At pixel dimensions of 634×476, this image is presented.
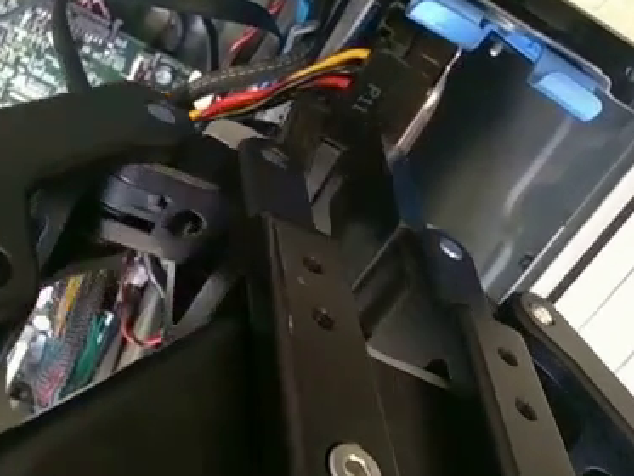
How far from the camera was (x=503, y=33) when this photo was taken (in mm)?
149

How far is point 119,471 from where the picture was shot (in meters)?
0.065

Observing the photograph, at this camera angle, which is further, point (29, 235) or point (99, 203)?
point (99, 203)

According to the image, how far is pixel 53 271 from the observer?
9.9cm

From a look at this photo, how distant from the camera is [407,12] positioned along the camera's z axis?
5.48 inches

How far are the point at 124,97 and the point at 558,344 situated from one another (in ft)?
0.271

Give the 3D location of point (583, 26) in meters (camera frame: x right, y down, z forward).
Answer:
(0.058, -0.046, 0.143)

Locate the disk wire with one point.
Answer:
[279, 80]

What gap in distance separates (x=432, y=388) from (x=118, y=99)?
0.218 feet

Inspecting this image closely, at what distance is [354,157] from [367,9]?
3.3 centimetres

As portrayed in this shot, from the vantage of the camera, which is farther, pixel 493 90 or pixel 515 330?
pixel 493 90

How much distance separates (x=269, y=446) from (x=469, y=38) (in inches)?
3.91

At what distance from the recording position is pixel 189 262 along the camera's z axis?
111 millimetres

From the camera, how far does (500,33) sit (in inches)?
5.85

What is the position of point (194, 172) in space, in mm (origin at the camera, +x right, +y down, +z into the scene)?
(-20, -11, 111)

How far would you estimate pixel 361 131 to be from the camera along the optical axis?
156 millimetres

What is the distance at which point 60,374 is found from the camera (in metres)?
0.277
